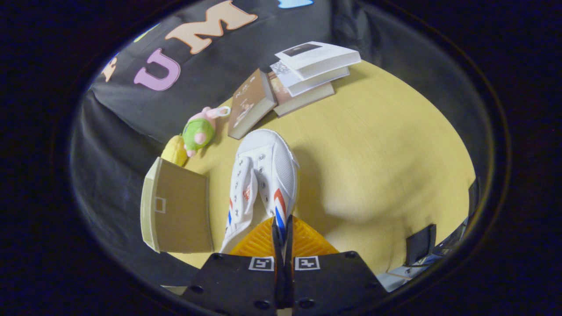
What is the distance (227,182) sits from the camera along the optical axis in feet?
1.195

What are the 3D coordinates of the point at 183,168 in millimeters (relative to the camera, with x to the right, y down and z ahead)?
(-282, 16, 331)

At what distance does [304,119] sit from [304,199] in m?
0.204

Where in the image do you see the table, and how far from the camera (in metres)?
(386, 153), 0.207 metres

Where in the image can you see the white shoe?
(263, 175)

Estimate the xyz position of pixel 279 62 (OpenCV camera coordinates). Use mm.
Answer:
(-17, -420, 400)

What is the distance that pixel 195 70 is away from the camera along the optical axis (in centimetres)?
46.1

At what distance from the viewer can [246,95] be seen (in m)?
0.390

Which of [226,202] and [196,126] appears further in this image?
[196,126]

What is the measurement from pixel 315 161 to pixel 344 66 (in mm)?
251

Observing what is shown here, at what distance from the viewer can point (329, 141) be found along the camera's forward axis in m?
0.268

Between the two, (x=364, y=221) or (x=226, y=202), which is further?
(x=226, y=202)

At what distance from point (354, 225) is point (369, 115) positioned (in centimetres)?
24.1

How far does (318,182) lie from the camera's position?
0.815 ft

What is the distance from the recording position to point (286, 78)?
1.026 feet

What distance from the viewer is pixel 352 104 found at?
0.269m

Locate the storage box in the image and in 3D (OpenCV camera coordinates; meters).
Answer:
(178,206), at (-0.261, 0.120, 0.267)

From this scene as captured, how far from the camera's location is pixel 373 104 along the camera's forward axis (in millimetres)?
246

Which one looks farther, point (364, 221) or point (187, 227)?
point (187, 227)

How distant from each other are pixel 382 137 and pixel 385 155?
1.59 inches
